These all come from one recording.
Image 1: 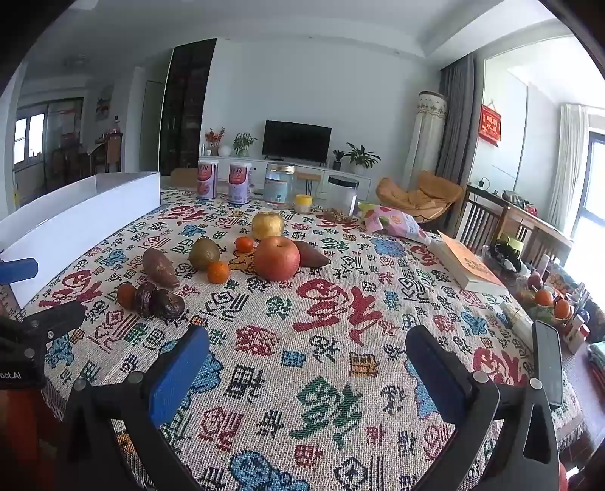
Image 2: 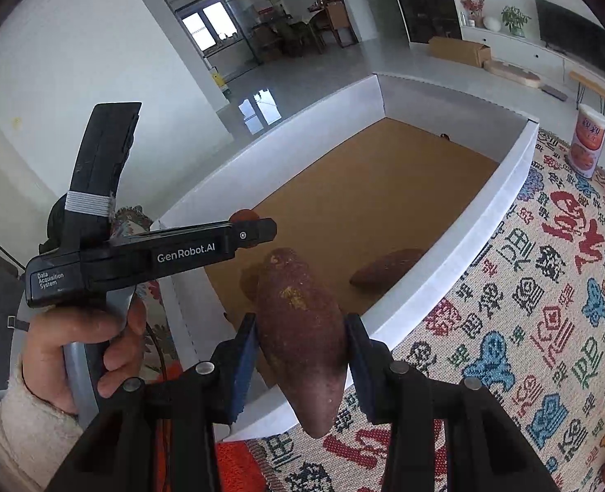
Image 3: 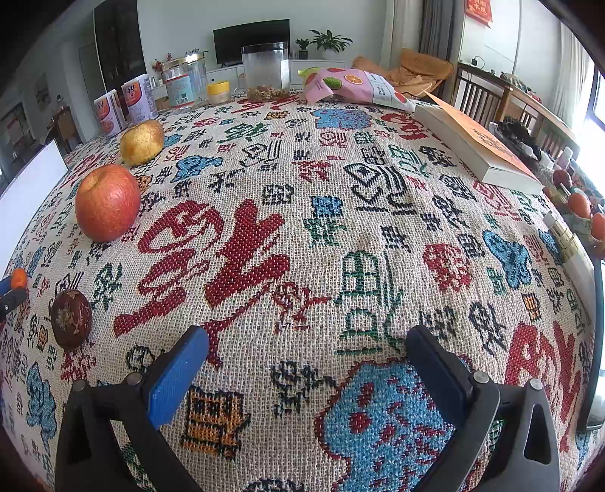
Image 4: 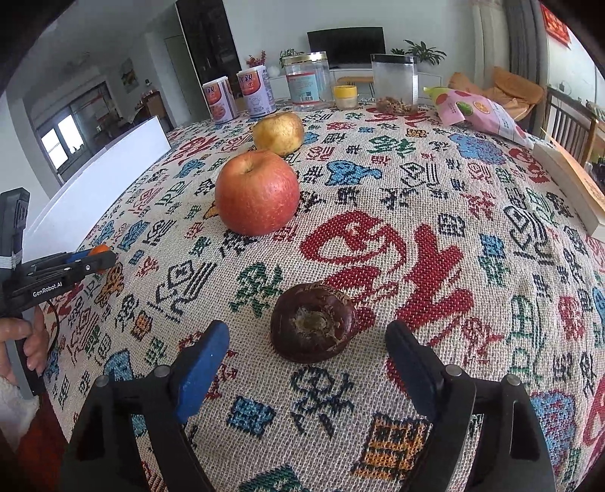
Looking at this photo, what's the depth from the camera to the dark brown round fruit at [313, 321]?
The dark brown round fruit at [313, 321] is at a depth of 10.7 cm.

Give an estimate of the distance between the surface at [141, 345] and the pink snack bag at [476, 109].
Going straight from the surface at [141, 345] to the pink snack bag at [476, 109] covers 51.8 cm.

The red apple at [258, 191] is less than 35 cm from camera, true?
yes

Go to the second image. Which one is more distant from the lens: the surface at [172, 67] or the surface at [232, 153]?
Seen from the camera, of the surface at [172, 67] and the surface at [232, 153] the further one is the surface at [232, 153].

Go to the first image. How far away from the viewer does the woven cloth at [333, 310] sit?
Looking through the camera, the woven cloth at [333, 310] is about 30.4 cm away.

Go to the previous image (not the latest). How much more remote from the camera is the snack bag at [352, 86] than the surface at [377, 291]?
Depth-wise, the snack bag at [352, 86] exceeds the surface at [377, 291] by 17.3 cm.

